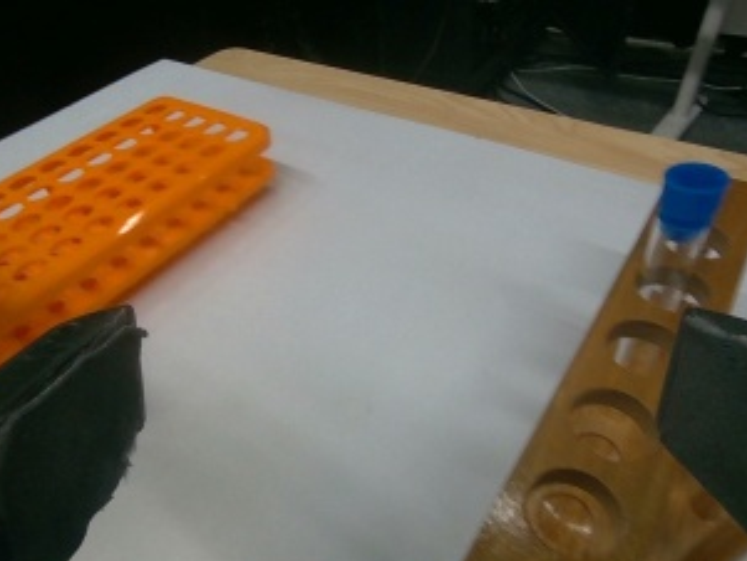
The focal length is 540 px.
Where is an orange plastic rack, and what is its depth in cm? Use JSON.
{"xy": [48, 244], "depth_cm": 30.2}
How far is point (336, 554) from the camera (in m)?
0.21
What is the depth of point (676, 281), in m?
0.17
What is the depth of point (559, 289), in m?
0.30
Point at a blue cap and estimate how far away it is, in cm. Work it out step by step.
Position in the image: (698, 182)
Opposite edges: (684, 239), (701, 164)
Apparent size = sqrt((701 - 684)^2 + (239 - 164)^2) = 77 px
Physical size: about 2.2 cm
Distance = focal length * physical size / apparent size = 540 * 2.2 / 77 = 15.4 cm
